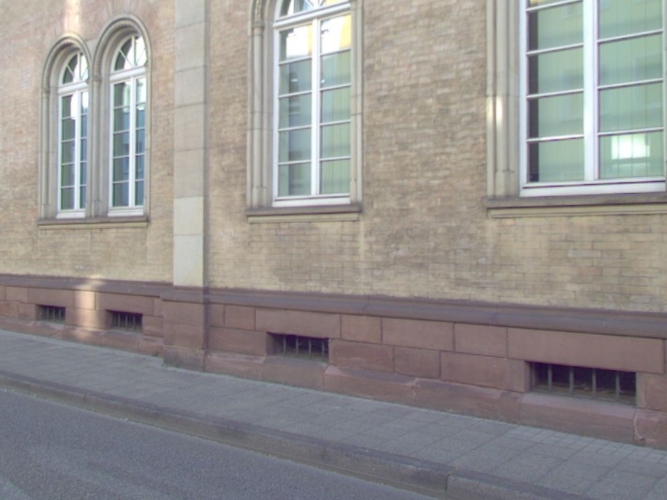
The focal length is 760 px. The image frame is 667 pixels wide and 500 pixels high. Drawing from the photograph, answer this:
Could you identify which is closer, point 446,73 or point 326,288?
point 446,73

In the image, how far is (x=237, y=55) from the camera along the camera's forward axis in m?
8.45

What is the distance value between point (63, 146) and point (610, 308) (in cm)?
872

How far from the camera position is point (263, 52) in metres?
8.33

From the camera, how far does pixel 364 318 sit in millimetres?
7364

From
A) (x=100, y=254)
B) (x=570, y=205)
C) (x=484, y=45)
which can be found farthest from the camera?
(x=100, y=254)

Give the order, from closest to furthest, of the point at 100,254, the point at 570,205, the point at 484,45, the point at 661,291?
1. the point at 661,291
2. the point at 570,205
3. the point at 484,45
4. the point at 100,254

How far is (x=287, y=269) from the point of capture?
803 cm

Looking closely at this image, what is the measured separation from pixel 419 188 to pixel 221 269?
2704 millimetres

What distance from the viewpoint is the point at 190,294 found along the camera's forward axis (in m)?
8.75

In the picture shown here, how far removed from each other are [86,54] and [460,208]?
21.7ft

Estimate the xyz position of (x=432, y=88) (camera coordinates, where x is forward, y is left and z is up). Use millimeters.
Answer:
(6987, -882, 1417)

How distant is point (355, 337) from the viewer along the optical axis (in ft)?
24.2

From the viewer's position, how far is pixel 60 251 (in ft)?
36.9

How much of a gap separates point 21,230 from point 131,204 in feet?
8.79

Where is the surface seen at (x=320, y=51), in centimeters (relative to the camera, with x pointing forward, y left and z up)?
(807, 15, 205)

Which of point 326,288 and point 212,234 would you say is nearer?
point 326,288

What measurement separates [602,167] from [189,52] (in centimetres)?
486

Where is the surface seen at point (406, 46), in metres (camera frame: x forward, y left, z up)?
(7.17, -0.66, 1.85)

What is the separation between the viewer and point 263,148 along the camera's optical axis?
832 cm

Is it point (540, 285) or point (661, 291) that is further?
point (540, 285)

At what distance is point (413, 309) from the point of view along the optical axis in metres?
7.03

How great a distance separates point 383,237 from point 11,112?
784 cm
